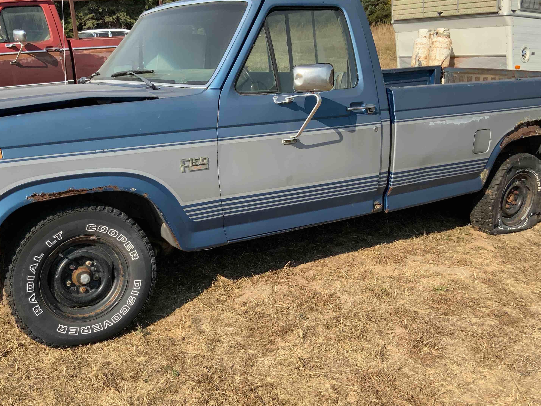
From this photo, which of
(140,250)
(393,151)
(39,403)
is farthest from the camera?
(393,151)

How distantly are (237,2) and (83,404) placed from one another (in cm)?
268

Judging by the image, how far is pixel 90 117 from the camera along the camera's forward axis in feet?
10.6

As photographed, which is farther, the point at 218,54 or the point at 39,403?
the point at 218,54

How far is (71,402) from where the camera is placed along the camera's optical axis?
2.99 meters

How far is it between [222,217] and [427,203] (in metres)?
1.89

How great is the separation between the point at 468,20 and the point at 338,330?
9.23 meters

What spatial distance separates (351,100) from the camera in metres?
4.15

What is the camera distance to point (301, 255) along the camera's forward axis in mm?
4958

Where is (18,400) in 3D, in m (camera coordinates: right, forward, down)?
(-1.34, 2.99, 1.05)

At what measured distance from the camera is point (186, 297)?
415 centimetres

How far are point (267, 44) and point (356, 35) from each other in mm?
785

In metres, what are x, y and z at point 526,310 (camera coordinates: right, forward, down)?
(1.76, 4.02, 0.74)

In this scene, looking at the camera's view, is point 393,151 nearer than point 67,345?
No

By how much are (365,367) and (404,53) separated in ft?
36.1

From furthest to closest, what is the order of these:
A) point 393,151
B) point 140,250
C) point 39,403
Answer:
point 393,151 → point 140,250 → point 39,403

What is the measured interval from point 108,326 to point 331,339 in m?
1.39

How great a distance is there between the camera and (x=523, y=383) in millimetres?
3188

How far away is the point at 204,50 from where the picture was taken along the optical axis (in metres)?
3.91

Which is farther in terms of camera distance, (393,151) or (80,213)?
(393,151)

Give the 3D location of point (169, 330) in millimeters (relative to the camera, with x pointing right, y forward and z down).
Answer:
(-655, 3703, 831)

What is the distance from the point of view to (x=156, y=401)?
9.86ft

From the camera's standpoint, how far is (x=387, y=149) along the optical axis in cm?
439
